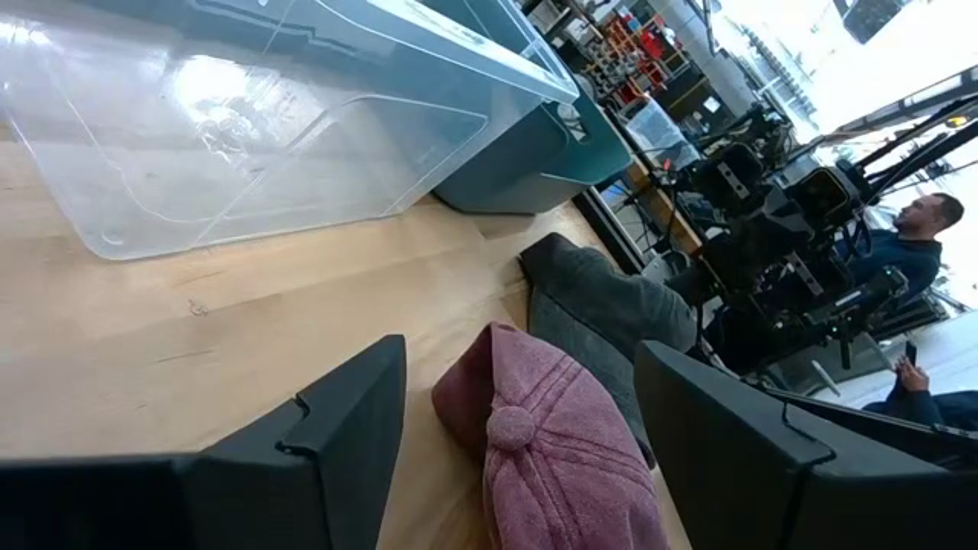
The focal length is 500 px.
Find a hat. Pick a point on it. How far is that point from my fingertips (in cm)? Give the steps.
Where the fingertips would meet: at (538, 365), depth ≈ 11.0 cm
Hat: at (524, 407), depth ≈ 19.5 cm
Ahead = object depth − fingertip depth = 19.5 − 11.0 = 8.5 cm
Right of the fingertips ≈ 0.3 cm
Down from the fingertips ≈ 3.1 cm
Total distance = √(ahead² + right² + down²) = √(8.5² + 0.3² + 3.1²) = 9.1 cm
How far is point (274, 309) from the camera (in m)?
0.255
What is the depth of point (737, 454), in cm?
7.2
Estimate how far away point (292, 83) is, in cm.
16.8
